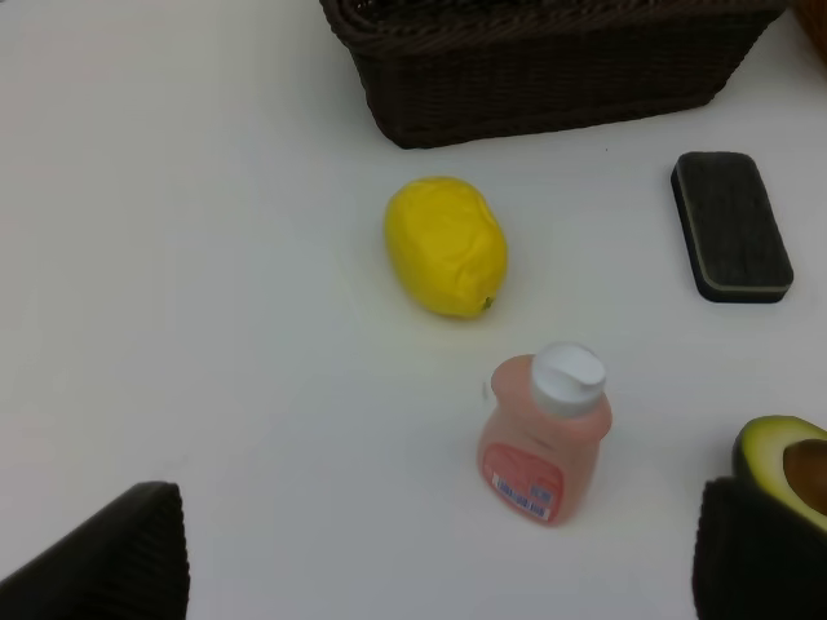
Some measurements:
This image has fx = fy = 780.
Q1. how far to the pink bottle near <544, 434> from the fingertips
Measure in centimeters. Answer in a sentence.
A1. Distance is 21.5cm.

Q2. how much left or right till im lined up with the eraser near <729, 226>
Measure in centimeters. Tell me briefly.
A2. 17.9cm to the right, roughly.

Q3. Along the approach vector, what's the offset from the TCP to the eraser near <729, 226> in centimeters? Tell me briefly.
A3. Still 34.1cm.

